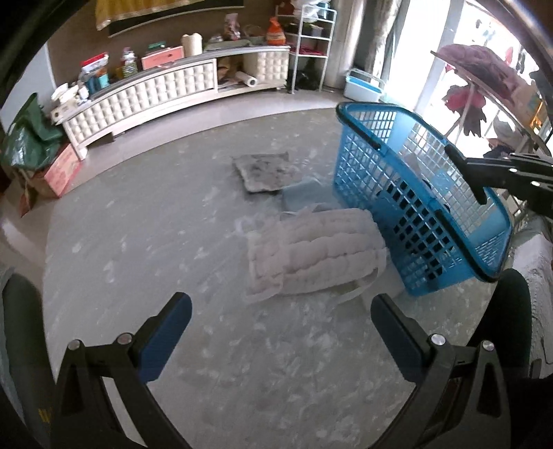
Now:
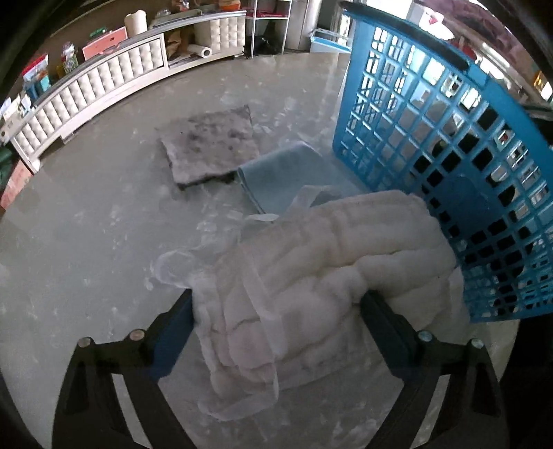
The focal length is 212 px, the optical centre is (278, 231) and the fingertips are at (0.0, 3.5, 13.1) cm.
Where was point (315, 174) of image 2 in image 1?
[319, 197]
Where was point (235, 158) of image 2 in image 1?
[279, 183]
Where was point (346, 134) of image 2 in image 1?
[338, 177]
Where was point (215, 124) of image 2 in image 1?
[268, 162]
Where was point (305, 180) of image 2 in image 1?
[314, 199]
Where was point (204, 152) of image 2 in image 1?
[261, 177]
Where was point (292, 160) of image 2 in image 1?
[308, 188]
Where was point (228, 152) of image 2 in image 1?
[275, 179]
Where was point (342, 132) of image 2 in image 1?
[336, 176]
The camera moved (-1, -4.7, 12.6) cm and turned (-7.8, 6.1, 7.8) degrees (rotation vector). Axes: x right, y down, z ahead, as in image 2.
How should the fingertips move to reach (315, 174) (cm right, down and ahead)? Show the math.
Same point in image 1: (319, 197)
Lens distortion: small
Without the rotation = (319, 197) rotated by (7.8, -6.1, -7.8) degrees = (290, 163)
Parallax in x = 290 - 315 = -25 px
Pixels from centre = 290 - 278 = 12 px
Depth = (focal length * move right - pixels from centre * move ahead) / parallax = (212 * (-1) - 12 * 12.6) / (-25) = (-212 - 151.2) / (-25) = -363.2 / (-25) = 14.5 cm
Right of the camera = (x - centre x) * depth / focal length = (315 - 278) * 14.5 / 212 = 2.5 cm
Down from the camera = (y - centre y) * depth / focal length = (174 - 231) * 14.5 / 212 = -3.9 cm
From the fingertips = (right, down, depth) - fingertips = (2.5, -3.9, 14.5) - (0.0, 3.5, 13.1) = (2.5, -7.4, 1.4) cm
Between the fingers? no
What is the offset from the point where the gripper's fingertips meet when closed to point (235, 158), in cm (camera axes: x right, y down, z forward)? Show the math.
Same point in image 1: (279, 183)
Lens distortion: too large to triangulate
Depth by eye ~ 13.9 cm
Right of the camera ~ -3.0 cm
Down from the camera ~ -5.1 cm
From the fingertips = (right, down, depth) - fingertips = (-3.0, -5.1, 13.9) - (0.0, 3.5, 13.1) = (-3.0, -8.6, 0.8) cm
Between the fingers? no
